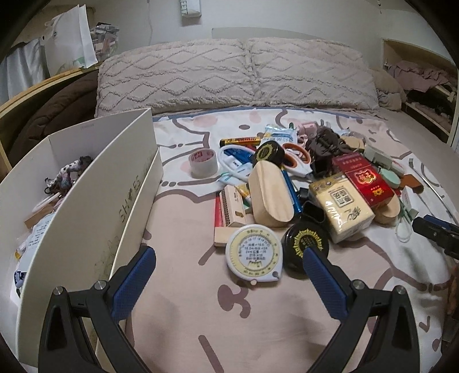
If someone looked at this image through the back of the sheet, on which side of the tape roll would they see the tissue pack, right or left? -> Left.
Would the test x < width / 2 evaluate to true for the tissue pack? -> No.
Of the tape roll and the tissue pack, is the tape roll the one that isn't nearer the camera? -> Yes.
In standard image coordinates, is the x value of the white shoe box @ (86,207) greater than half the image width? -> No.
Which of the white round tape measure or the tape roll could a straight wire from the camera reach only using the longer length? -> The tape roll.
